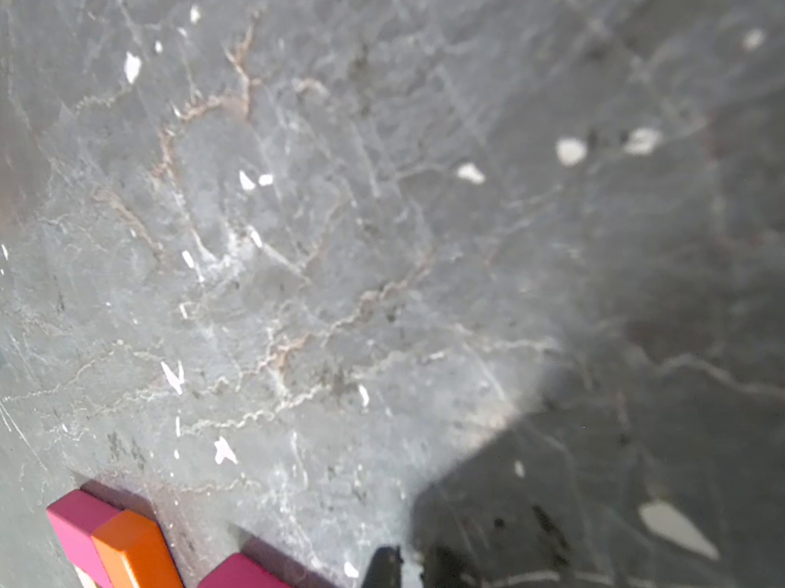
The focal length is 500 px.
By how much, and which way, is the smooth orange brick at 129,541 off to the side of the gripper?
left 108 millimeters

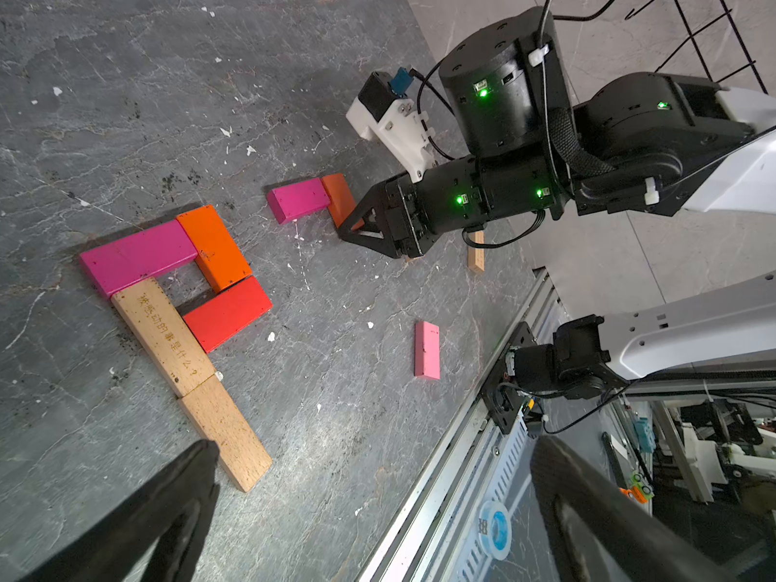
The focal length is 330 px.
By how much, and which way, is the orange brick at 220,261 off to the side of the gripper?
left 117 millimeters

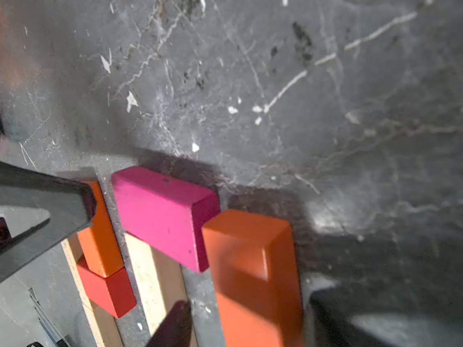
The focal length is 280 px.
By how much, and which way, is the smooth orange brick at 250,252 off to the side of the gripper?
left 1 millimeter

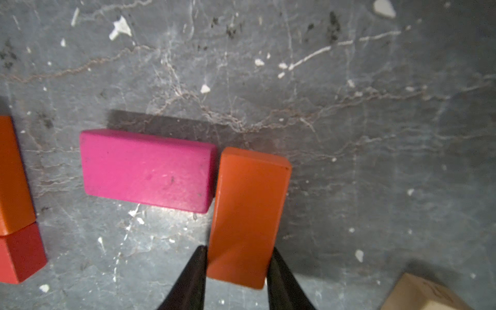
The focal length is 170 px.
By how much, and which way, is the orange block at 254,173 off to the side of the gripper?
right 6 millimeters

